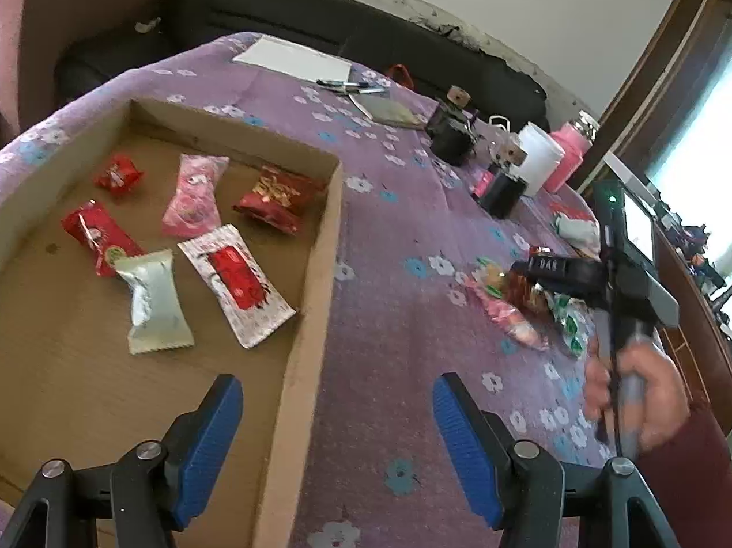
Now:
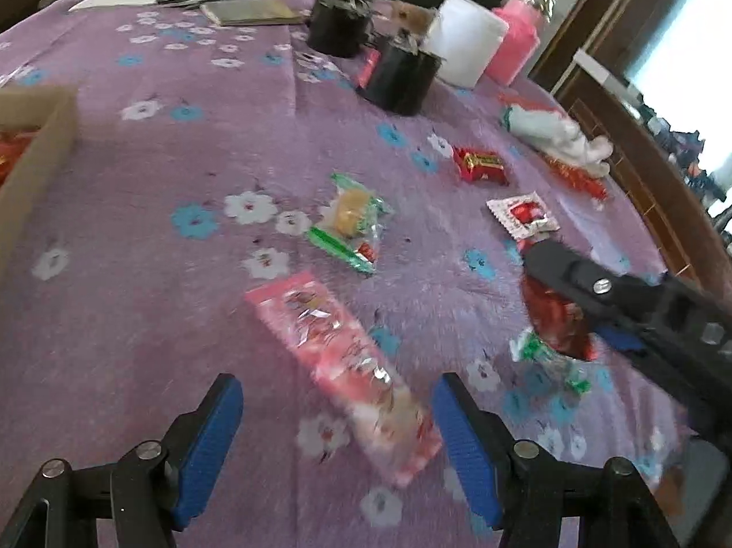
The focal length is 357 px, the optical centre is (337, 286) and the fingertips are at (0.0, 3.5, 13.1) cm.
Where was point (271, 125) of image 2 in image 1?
[438, 217]
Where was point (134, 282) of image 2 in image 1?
[396, 294]
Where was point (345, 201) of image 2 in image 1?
[486, 271]
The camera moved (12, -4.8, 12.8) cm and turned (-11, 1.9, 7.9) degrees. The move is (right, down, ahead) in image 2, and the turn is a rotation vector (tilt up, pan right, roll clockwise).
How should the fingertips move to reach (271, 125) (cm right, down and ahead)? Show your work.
In image 1: (438, 217)
Lens distortion: too large to triangulate
Estimated depth ≈ 21.2 cm
Right of the camera ≈ -4.3 cm
Down from the camera ≈ -10.5 cm
Offset = (right, down, depth) - fingertips = (-4.3, -10.5, 21.2) - (0.0, 3.5, 13.1) = (-4.3, -14.0, 8.1) cm
Between the fingers? no
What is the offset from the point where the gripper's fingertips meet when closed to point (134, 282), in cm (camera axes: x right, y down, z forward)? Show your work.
In image 1: (396, 294)
Lens distortion: too large to triangulate
Estimated depth ≈ 13.5 cm
Right of the camera ≈ -8.7 cm
Down from the camera ≈ -0.2 cm
Offset = (right, down, depth) - fingertips = (-8.7, -0.2, 13.5) - (0.0, 3.5, 13.1) = (-8.7, -3.7, 0.4) cm
Between the fingers? no
